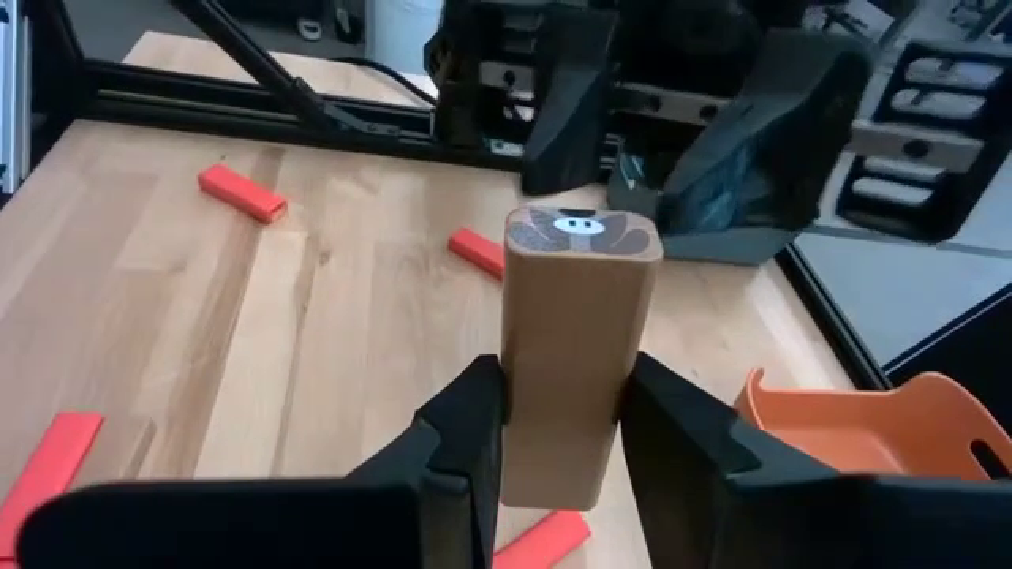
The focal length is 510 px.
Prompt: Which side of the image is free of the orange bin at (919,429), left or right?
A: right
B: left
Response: B: left

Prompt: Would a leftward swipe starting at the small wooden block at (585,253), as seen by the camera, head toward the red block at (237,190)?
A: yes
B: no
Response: A: yes

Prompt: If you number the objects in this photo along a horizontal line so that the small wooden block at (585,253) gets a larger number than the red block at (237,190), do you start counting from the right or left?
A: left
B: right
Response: A: left

